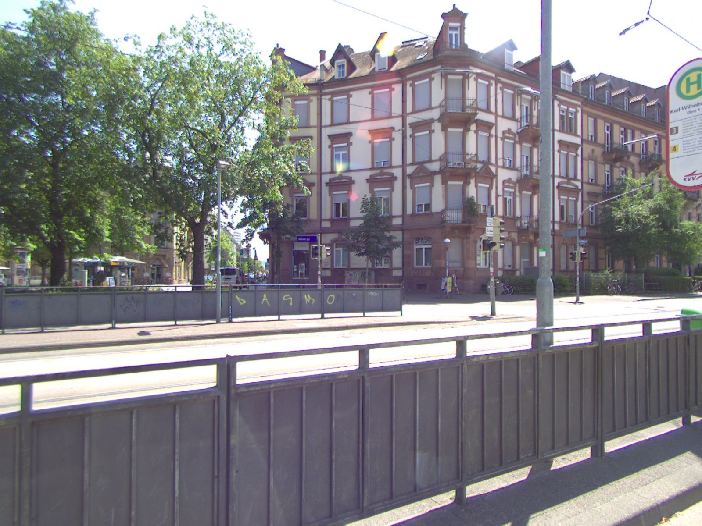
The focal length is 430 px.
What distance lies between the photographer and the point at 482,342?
29.7ft

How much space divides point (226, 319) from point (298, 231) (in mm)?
23045

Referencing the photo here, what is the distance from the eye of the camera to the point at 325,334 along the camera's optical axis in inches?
394

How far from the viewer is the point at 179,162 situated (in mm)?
19879

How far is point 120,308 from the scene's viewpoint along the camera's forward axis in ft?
33.3

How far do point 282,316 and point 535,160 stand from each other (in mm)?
9880

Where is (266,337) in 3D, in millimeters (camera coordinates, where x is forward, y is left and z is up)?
(9670, 1912, -1611)

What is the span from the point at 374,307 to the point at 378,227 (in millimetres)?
15590

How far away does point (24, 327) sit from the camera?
9422 millimetres

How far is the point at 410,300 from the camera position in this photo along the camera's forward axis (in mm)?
22368

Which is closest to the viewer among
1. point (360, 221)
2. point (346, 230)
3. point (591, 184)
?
point (360, 221)

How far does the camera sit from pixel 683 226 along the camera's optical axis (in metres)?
34.0

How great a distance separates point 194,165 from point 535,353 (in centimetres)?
1763

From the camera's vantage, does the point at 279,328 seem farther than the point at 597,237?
No

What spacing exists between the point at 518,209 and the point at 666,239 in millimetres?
11414

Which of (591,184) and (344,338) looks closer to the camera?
(344,338)

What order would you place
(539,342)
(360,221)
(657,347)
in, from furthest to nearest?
(360,221)
(539,342)
(657,347)

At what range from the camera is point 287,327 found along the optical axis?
10399 mm

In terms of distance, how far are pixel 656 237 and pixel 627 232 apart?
342 centimetres

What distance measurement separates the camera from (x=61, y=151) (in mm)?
17254

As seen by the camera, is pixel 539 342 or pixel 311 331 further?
pixel 311 331

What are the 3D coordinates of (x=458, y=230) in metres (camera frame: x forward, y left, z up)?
(30.62, -7.48, 2.19)

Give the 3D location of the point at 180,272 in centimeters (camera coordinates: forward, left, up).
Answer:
(7116, 2874, -159)
